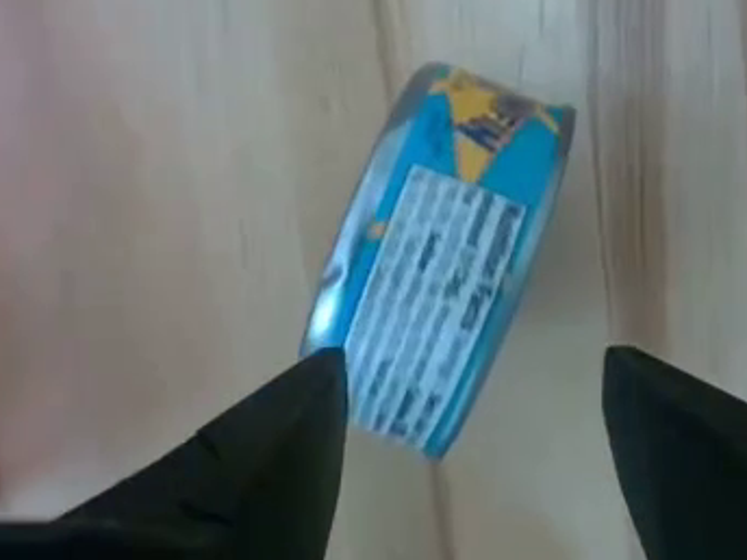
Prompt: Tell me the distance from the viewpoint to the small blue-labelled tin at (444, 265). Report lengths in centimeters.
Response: Its depth is about 12.3 centimeters.

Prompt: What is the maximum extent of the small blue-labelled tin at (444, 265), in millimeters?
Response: Around 70 millimeters, longest side.

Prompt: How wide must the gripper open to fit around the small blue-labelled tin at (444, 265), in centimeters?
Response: Probably around 3.4 centimeters.

